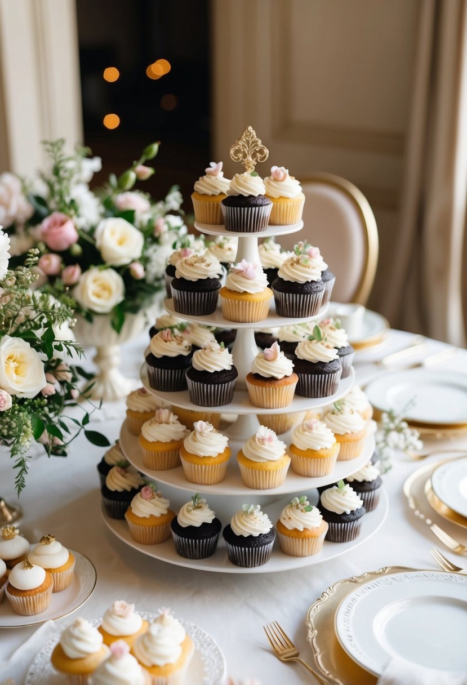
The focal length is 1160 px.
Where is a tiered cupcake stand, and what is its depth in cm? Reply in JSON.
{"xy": [240, 435], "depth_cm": 157.5}
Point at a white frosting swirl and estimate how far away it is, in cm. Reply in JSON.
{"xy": [160, 642], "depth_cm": 125.4}
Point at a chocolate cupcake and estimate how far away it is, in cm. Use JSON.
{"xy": [168, 361], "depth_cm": 151.5}
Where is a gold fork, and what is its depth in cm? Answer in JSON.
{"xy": [284, 646], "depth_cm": 134.8}
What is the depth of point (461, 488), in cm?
161.8
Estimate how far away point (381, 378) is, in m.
1.929
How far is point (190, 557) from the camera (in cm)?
145.7
